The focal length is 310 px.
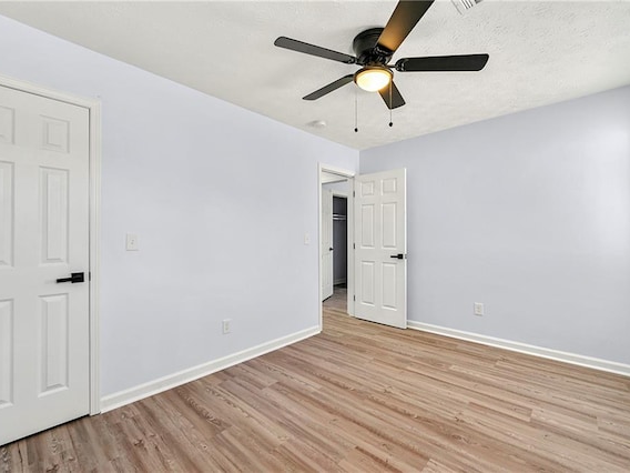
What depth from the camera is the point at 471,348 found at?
11.2 feet

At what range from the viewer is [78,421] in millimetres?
1985

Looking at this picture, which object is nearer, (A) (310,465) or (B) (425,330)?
(A) (310,465)

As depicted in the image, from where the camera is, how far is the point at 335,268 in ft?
25.1

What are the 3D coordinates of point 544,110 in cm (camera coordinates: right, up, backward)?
(228, 126, -316)

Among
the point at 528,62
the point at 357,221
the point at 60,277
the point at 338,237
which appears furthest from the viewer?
the point at 338,237

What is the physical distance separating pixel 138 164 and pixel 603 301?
13.7 feet

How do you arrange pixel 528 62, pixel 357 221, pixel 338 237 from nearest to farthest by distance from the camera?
pixel 528 62
pixel 357 221
pixel 338 237

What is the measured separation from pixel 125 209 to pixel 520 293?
3.81 m

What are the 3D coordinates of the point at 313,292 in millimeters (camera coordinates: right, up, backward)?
(-27, -709, -3894)

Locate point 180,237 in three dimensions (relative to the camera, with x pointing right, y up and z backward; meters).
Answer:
(-1.14, 0.00, -2.56)

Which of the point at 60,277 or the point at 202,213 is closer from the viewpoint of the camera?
the point at 60,277

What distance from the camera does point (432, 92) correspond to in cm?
277

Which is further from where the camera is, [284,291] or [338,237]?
[338,237]

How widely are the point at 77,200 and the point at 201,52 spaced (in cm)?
133

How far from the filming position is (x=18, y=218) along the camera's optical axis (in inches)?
70.6

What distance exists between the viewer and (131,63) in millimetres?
2262

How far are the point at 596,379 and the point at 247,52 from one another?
384cm

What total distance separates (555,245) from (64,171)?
4.19 m

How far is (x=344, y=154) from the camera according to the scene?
438cm

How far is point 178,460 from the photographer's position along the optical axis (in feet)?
5.50

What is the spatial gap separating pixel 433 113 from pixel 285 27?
1.98m

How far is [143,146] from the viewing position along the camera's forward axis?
2344 millimetres
